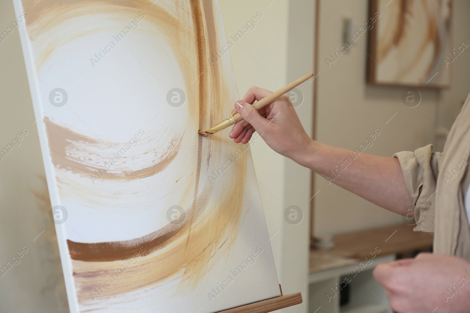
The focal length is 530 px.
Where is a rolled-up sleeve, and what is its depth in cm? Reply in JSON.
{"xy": [421, 183], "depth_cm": 84.7}
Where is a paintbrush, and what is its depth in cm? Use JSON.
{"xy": [256, 105], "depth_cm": 82.4}
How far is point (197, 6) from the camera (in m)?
0.888
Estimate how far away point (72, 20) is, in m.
0.750
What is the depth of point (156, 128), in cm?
80.0
